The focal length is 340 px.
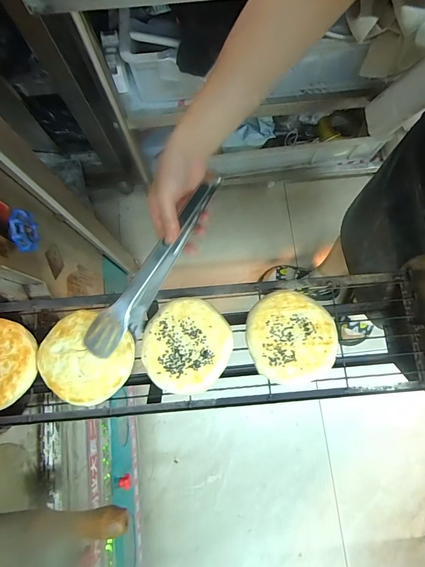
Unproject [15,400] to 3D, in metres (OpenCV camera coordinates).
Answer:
(-0.245, 0.145, 0.428)

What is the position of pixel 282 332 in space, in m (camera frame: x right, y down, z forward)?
(0.089, 0.062, 0.434)

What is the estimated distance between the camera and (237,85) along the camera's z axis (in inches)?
14.28

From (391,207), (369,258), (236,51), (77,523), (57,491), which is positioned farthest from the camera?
(369,258)

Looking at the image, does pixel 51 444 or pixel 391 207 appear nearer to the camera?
pixel 51 444

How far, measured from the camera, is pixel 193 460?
106.5cm

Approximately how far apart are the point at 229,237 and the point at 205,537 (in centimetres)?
91.5

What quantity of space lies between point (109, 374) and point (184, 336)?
10.1cm

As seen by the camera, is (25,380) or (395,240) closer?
(25,380)

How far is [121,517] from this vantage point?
0.395 m

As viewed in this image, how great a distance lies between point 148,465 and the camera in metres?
1.043

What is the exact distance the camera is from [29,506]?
47.5 centimetres

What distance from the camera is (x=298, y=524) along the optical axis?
1.012 meters

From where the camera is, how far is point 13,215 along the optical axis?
0.425 meters

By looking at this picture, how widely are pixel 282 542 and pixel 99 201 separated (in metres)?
1.222

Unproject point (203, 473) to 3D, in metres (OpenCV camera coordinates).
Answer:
(-0.027, 0.579, 1.050)

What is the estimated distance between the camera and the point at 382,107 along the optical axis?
27.20 inches

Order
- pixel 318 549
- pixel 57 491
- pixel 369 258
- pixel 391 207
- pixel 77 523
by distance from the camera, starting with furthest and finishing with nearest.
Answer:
pixel 318 549 > pixel 369 258 > pixel 391 207 > pixel 57 491 > pixel 77 523

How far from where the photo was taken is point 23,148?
0.461m

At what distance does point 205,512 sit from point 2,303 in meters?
0.884

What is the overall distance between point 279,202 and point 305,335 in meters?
0.836

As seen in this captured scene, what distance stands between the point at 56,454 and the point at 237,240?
2.743ft

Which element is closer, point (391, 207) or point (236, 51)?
point (236, 51)
